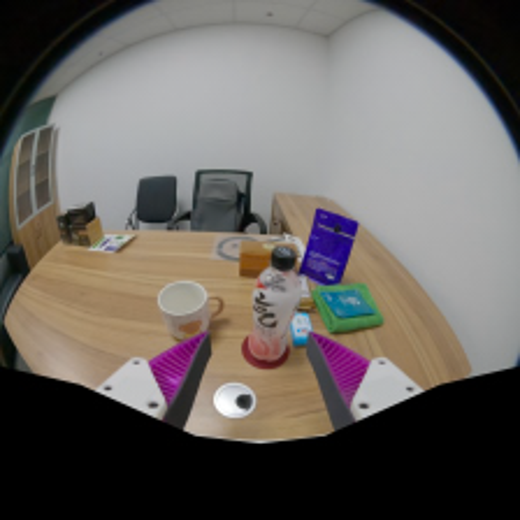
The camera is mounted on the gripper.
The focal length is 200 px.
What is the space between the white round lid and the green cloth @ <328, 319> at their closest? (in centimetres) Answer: 21 centimeters
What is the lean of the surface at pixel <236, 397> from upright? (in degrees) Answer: 89 degrees
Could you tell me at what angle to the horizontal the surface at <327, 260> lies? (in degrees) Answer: 77 degrees
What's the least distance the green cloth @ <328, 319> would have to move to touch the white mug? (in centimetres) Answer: 21 centimeters
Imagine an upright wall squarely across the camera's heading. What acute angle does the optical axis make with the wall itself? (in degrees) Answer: 58 degrees
